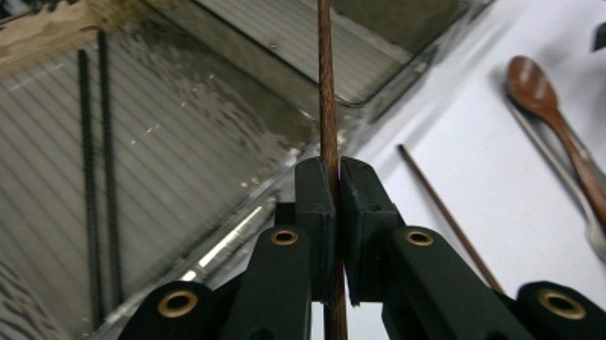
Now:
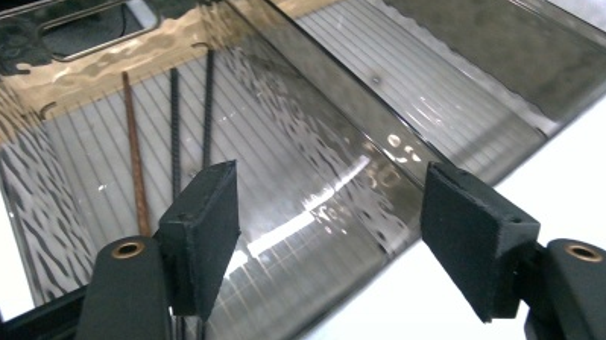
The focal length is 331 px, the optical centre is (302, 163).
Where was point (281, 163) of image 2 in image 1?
[189, 130]
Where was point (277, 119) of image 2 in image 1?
[179, 89]
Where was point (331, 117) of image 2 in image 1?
[222, 70]
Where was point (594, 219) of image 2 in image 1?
[466, 139]
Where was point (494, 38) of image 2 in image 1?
out of view
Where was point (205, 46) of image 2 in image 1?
[95, 29]
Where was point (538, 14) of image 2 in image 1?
out of view
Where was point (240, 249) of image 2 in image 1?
hidden
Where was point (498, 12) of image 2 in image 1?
out of view
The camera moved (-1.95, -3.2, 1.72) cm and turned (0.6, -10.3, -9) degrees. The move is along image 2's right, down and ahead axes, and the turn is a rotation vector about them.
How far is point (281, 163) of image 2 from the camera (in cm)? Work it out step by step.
Match in image 1: (189, 130)
Lens distortion: small
Corrected for the turn = (189, 130) rotated by (-0.6, 10.3, 9) degrees = (258, 123)
Shift in y = 123 - 163 = -40 px
Pixels from centre = 123 - 163 = -40 px
Depth = (focal length * move down - pixels from centre * move ahead) / shift = (331 * (-3.2) - (-40) * 1.72) / (-40) = (-1059.2 - (-68.8)) / (-40) = -990.4 / (-40) = 24.8 cm
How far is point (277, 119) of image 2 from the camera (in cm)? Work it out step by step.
Match in image 1: (179, 89)
Lens distortion: small
Corrected for the turn = (179, 89) rotated by (-0.6, 10.3, 9) degrees = (255, 83)
Shift in y = 83 - 119 = -36 px
Pixels from centre = 83 - 163 = -80 px
Depth = (focal length * move down - pixels from centre * move ahead) / shift = (331 * (-3.2) - (-80) * 1.72) / (-36) = (-1059.2 - (-137.6)) / (-36) = -921.6 / (-36) = 25.6 cm
